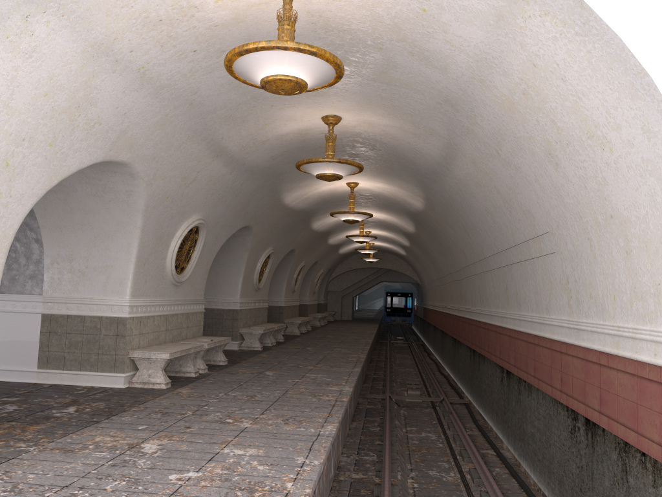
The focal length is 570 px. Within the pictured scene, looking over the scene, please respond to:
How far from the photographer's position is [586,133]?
14.7ft

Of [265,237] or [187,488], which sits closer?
[187,488]

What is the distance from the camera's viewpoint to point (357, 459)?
8.50m

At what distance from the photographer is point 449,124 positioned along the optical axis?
7.10 meters

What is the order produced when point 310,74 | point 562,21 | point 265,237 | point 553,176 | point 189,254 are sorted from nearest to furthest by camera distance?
point 562,21 < point 310,74 < point 553,176 < point 189,254 < point 265,237

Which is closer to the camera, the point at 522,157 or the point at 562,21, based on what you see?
the point at 562,21

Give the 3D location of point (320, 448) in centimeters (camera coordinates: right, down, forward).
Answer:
(-10, 181, 520)

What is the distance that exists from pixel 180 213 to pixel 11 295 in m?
2.65

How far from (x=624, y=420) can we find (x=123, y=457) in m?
4.10

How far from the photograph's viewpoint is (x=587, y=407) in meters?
5.54

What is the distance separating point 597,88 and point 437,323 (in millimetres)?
19369

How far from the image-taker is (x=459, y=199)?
32.7 feet

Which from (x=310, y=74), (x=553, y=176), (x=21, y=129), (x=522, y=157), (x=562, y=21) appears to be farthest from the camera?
(x=522, y=157)

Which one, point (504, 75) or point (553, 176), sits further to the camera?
point (553, 176)

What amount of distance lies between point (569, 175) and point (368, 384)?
11.6m

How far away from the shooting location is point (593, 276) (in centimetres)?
535

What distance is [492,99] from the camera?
5.60 meters

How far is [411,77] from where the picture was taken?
634cm

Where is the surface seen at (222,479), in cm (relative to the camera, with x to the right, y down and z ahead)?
(-80, 170, 423)

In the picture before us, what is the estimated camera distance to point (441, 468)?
8620mm

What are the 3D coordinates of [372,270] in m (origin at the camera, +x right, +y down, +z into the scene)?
(2.41, 1.29, 33.17)

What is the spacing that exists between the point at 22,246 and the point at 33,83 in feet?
13.8

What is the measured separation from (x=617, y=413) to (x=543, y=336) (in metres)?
2.30
